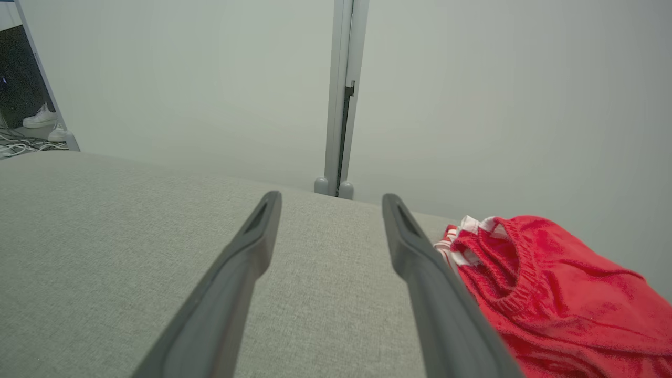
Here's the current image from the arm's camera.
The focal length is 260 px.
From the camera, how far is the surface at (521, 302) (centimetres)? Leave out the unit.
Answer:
18.5
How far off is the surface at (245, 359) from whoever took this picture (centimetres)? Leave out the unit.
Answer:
18.7
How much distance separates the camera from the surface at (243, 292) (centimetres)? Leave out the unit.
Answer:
6.8
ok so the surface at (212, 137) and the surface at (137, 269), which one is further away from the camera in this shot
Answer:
surface at (212, 137)
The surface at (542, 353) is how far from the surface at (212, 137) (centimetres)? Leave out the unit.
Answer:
77.7
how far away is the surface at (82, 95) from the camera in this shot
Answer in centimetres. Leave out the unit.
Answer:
77.1
